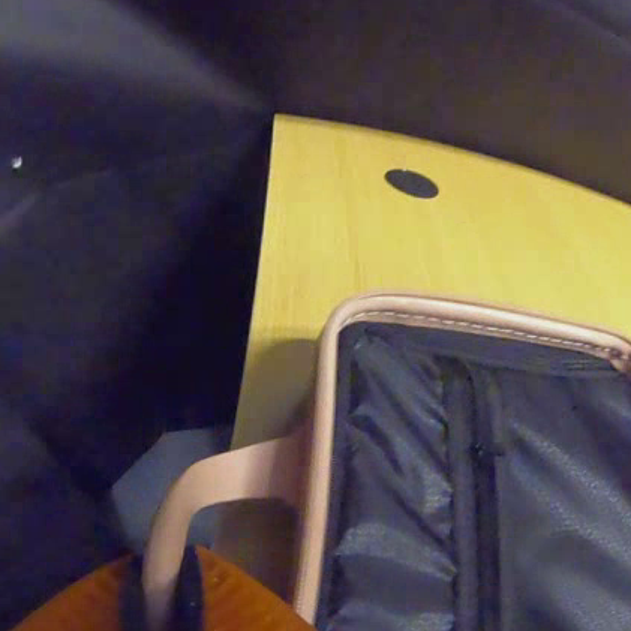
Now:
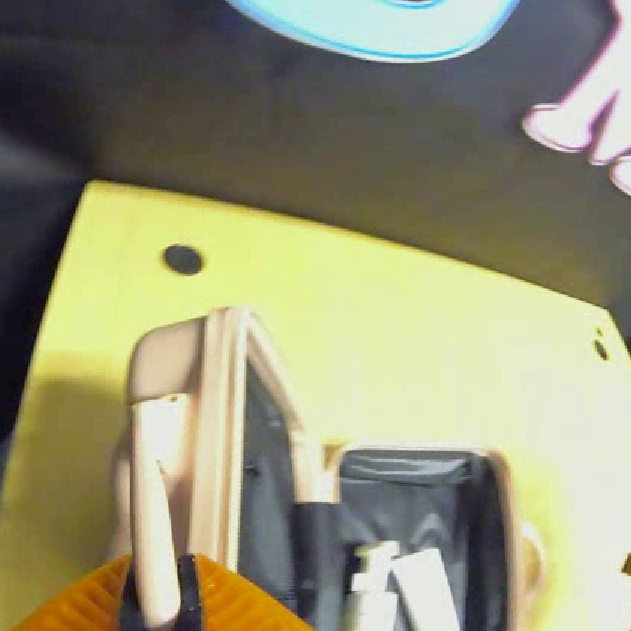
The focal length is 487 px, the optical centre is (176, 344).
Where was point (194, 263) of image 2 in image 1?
[426, 186]
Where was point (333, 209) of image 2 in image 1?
[549, 136]
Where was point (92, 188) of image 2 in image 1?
[280, 120]
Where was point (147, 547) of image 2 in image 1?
on the gripper
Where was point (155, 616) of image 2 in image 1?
on the gripper
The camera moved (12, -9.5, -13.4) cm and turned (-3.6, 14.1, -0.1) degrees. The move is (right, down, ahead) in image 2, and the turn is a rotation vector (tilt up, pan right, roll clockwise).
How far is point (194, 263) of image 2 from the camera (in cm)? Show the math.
Match in image 1: (426, 186)
Lens distortion: too large to triangulate
Estimated depth ≈ 59.8 cm
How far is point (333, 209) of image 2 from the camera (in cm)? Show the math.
Match in image 1: (549, 136)
Lens distortion: too large to triangulate
Estimated depth ≈ 58.5 cm
